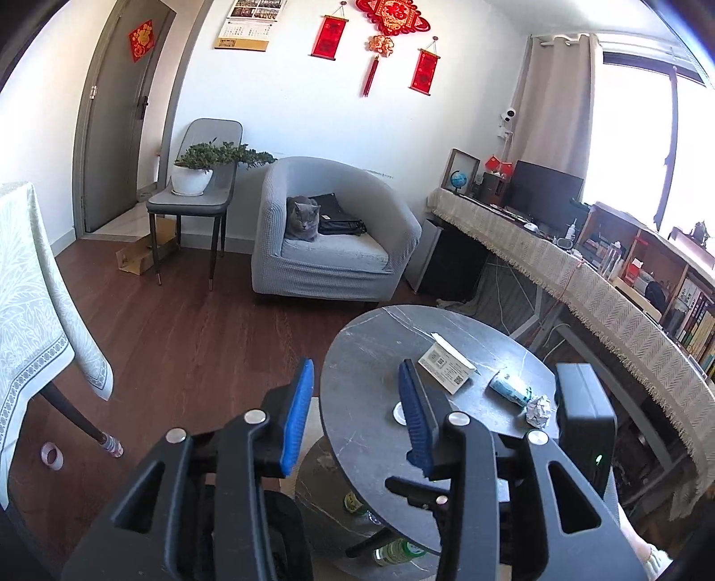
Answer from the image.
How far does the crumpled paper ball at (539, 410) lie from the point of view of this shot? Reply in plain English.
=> From the viewpoint of this photo, the crumpled paper ball at (539, 410) is 307 mm away.
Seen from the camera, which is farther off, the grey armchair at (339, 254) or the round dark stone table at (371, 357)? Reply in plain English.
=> Of the grey armchair at (339, 254) and the round dark stone table at (371, 357), the one with the larger depth is the grey armchair.
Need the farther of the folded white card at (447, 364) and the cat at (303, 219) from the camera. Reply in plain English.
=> Between the folded white card at (447, 364) and the cat at (303, 219), the more distant from the lens is the cat.
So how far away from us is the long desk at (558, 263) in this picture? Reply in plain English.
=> The long desk at (558, 263) sits 860 mm from the camera.
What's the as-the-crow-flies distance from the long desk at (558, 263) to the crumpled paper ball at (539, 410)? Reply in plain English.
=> The distance of the long desk at (558, 263) from the crumpled paper ball at (539, 410) is about 824 mm.
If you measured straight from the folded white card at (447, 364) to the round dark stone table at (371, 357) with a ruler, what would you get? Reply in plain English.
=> From the folded white card at (447, 364) to the round dark stone table at (371, 357) it is 110 mm.
